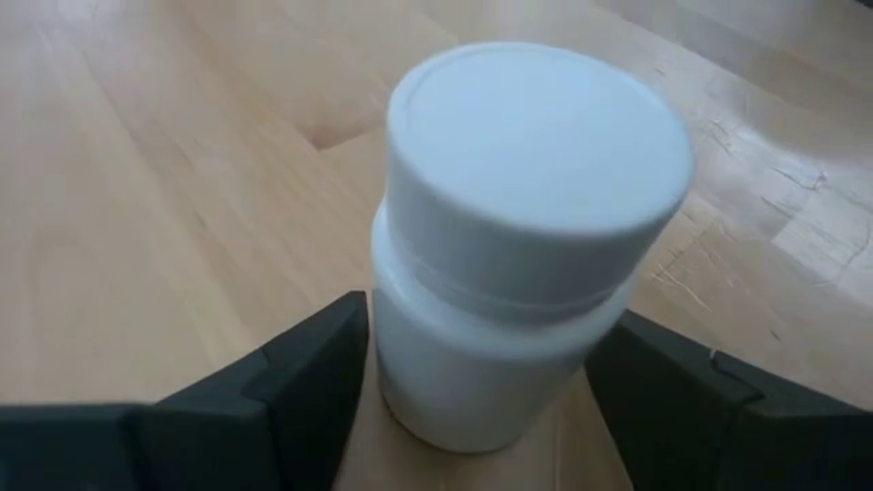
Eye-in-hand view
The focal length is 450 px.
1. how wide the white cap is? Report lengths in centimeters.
3.6cm.
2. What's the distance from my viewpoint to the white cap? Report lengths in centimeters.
5.2cm.
